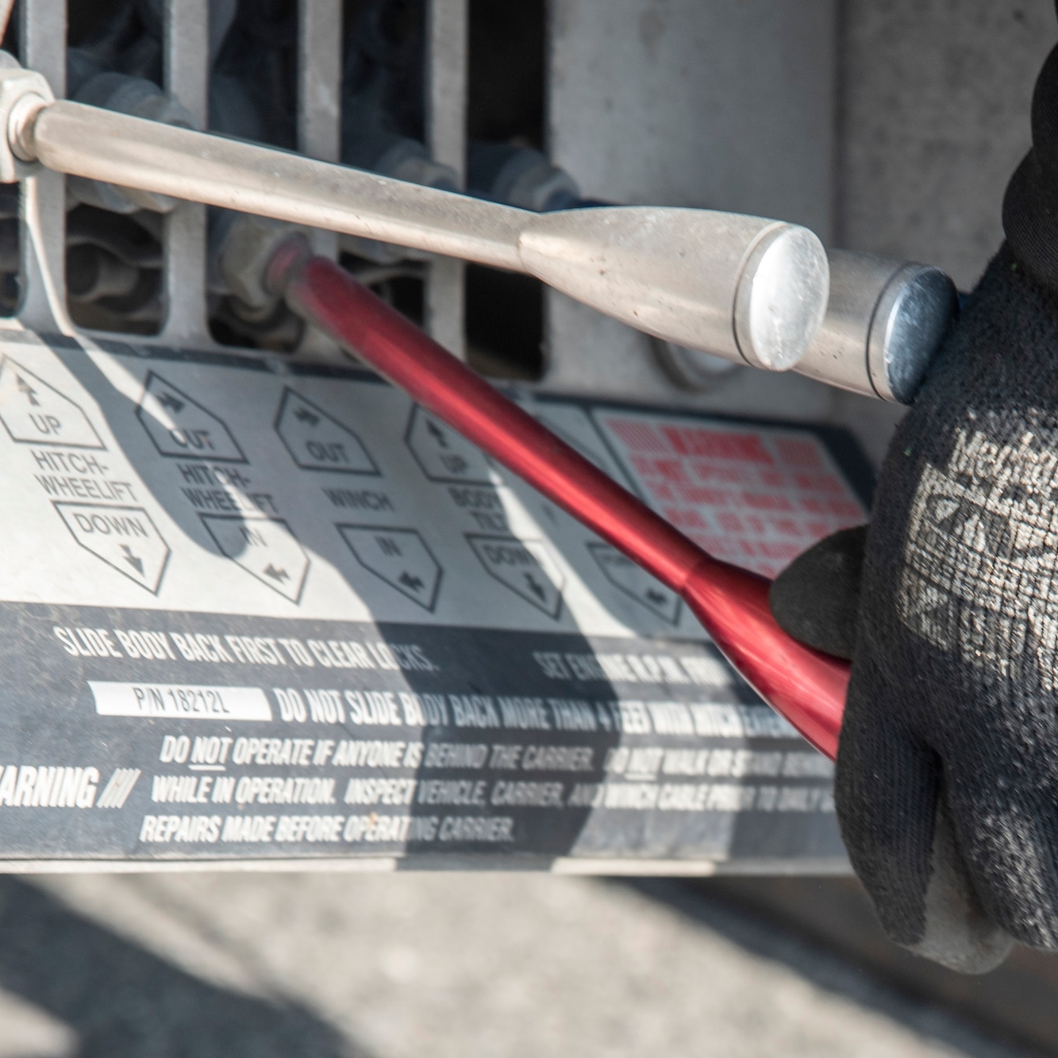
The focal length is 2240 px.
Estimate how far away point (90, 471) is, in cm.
46.3
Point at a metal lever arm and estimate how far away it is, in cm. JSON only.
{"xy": [563, 251], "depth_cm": 41.3}
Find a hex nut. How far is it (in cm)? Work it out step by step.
Location: (251, 258)
Opposite edges: (242, 302), (261, 217)
Apparent size = √((261 - 242)² + (302 - 217)²) = 87 px
Physical size ≈ 2.0 cm
Depth = focal length × physical size / apparent size = 2240 × 2.0 / 87 = 51.5 cm
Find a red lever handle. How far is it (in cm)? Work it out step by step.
Location: (577, 496)
Opposite edges: (282, 258), (839, 705)
Apparent size = √((839 - 282)² + (705 - 258)²) = 714 px
Physical size ≈ 16.0 cm
Depth = focal length × physical size / apparent size = 2240 × 16.0 / 714 = 50.2 cm
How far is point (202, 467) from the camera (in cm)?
48.2
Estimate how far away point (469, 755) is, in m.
0.48
